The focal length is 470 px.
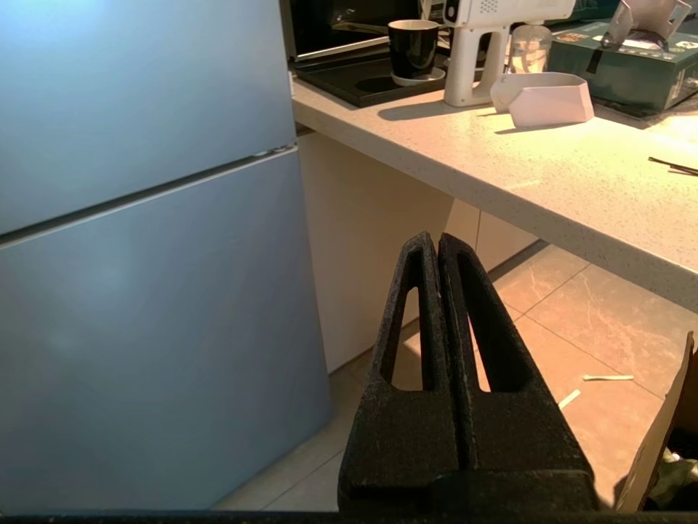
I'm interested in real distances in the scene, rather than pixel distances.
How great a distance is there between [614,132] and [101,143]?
72.1 centimetres

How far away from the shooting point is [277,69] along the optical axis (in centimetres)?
73.7

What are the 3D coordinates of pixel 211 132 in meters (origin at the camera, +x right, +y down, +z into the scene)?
(-0.201, -0.193, 0.723)

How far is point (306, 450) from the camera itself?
4.065ft

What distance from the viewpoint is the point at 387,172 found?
1.109 metres

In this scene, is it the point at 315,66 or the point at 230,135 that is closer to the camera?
the point at 230,135

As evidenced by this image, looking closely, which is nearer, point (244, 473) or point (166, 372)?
point (166, 372)

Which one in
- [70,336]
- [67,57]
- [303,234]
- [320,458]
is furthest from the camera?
[320,458]

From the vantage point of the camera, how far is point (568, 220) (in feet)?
1.644

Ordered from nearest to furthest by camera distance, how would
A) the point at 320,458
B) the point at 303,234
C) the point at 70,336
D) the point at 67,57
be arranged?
1. the point at 67,57
2. the point at 70,336
3. the point at 303,234
4. the point at 320,458

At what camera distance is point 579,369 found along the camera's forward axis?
53.90 inches

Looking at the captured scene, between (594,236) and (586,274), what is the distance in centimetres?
135.6

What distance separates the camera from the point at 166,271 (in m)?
0.781

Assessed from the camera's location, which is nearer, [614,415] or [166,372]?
[166,372]

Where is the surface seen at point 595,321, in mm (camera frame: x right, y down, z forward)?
(826, 198, 1513)

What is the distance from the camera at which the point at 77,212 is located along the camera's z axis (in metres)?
0.676

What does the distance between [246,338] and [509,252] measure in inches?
41.95

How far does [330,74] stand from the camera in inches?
37.01

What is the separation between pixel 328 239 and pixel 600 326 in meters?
1.002

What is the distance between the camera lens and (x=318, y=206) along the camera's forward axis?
1.033m

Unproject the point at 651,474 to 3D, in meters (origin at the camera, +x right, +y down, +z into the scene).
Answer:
(0.498, 0.350, 0.729)

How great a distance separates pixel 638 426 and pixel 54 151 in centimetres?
141.2

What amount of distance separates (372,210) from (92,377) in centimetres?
65.7
